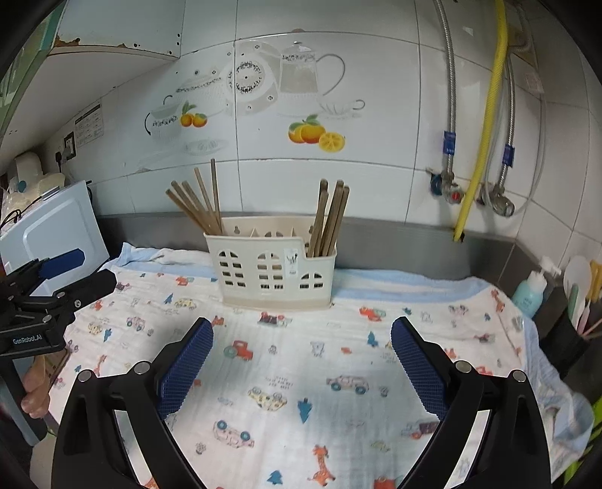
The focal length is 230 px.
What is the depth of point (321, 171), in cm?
39.9
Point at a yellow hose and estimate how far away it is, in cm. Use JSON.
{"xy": [481, 160], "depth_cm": 29.8}
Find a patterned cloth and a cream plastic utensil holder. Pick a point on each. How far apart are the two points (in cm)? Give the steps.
Patterned cloth: at (295, 400), depth ≈ 25.0 cm
Cream plastic utensil holder: at (262, 267), depth ≈ 33.7 cm
Offset across the image ≈ 17.1 cm
Depth offset = 33.7 - 25.0 = 8.7 cm
Distance = √(offset across the image² + depth offset²) = √(17.1² + 8.7²) = 19.2 cm
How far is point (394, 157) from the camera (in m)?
0.363
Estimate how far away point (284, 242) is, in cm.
30.9
